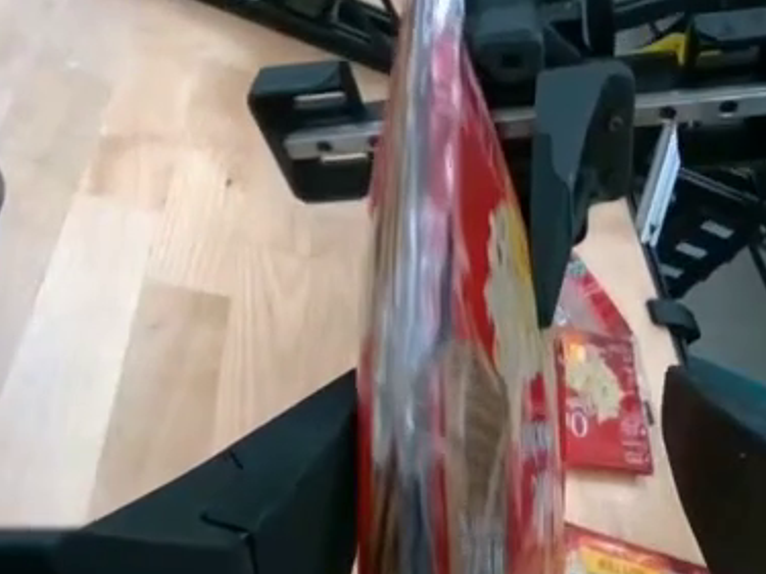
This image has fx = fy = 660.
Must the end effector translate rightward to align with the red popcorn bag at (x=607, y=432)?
Yes.

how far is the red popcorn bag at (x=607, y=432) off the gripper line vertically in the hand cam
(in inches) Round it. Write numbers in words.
Eight inches down.

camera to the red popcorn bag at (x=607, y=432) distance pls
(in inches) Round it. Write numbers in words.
Eighteen inches.

